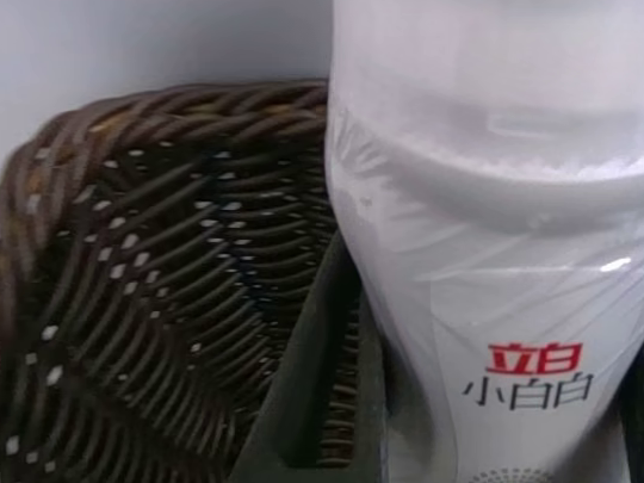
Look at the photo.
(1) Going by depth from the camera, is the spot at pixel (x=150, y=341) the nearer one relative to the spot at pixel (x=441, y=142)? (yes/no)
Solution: no
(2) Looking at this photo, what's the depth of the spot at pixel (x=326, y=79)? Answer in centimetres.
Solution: 18.0 cm
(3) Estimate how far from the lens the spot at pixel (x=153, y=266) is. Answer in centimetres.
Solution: 18.8 cm
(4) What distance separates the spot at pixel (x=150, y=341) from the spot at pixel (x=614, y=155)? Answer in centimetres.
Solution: 14.5 cm
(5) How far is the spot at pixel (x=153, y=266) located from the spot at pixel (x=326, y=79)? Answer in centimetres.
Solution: 6.0 cm
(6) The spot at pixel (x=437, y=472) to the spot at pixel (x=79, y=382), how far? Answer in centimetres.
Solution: 9.7 cm
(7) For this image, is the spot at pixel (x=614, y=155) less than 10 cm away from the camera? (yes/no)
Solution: yes
